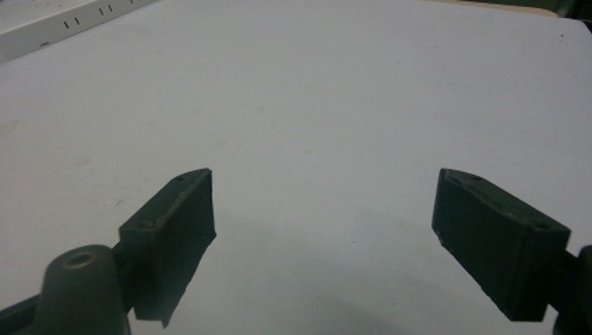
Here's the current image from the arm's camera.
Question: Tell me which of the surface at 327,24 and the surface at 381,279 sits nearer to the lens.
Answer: the surface at 381,279

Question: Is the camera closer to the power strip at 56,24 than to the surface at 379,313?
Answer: no

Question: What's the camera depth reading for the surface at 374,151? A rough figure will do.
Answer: 0.19 m

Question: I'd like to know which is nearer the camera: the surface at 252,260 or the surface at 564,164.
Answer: the surface at 252,260

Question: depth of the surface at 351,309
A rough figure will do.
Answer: 0.13 m

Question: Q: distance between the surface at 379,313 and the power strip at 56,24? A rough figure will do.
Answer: 0.42 m

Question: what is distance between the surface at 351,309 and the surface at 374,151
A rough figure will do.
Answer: 0.10 m

